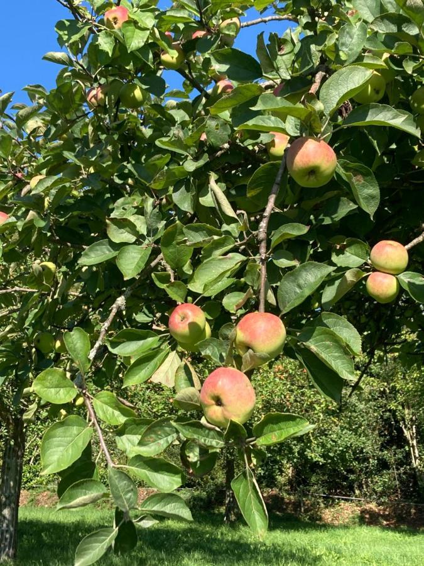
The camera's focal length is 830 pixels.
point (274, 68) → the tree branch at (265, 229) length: 34.6 centimeters
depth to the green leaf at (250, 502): 105.3 centimeters
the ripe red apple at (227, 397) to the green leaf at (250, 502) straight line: 13.5 centimeters
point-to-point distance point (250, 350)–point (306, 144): 30.9 centimeters
